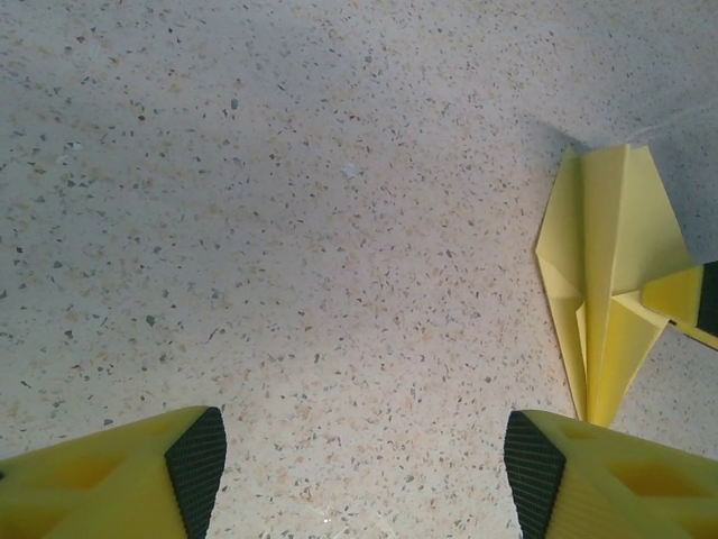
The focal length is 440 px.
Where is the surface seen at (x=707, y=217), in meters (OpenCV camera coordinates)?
(0.313, -0.046, 0.388)

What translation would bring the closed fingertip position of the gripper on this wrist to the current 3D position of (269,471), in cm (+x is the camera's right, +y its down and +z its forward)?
(-3.9, 5.2, 9.2)

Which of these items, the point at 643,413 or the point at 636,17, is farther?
the point at 636,17

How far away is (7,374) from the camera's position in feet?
0.495

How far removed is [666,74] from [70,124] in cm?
47.1

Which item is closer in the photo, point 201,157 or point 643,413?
point 201,157

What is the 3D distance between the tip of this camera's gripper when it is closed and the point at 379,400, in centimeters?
12.5

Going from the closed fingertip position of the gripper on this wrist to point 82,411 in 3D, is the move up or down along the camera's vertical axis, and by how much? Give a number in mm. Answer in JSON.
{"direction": "down", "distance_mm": 18}

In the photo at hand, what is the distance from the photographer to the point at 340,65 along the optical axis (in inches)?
9.24

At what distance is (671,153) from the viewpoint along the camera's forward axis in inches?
14.86

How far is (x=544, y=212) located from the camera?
0.290m

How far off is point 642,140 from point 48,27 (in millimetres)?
405

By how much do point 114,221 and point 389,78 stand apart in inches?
6.47

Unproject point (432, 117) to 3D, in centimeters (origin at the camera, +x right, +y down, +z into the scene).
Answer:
(4.4, -9.0, 25.8)

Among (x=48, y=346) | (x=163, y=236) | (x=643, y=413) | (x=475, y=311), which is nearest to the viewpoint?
(x=48, y=346)

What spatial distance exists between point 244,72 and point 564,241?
0.223 meters

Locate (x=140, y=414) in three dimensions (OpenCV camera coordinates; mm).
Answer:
(-84, 56, 167)

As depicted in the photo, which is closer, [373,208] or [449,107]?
[373,208]

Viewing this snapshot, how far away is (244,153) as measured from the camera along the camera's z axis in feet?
0.666

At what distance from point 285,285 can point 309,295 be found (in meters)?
0.012

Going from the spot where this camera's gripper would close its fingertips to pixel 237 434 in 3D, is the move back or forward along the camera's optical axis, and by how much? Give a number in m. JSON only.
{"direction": "forward", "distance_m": 0.089}

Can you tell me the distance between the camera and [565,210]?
29.7cm

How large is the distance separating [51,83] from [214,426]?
16.3 centimetres

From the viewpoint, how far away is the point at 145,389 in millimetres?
169

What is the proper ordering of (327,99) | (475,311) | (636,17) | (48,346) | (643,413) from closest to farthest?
(48,346), (327,99), (475,311), (643,413), (636,17)

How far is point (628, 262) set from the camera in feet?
0.899

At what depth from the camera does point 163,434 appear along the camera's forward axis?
0.248 ft
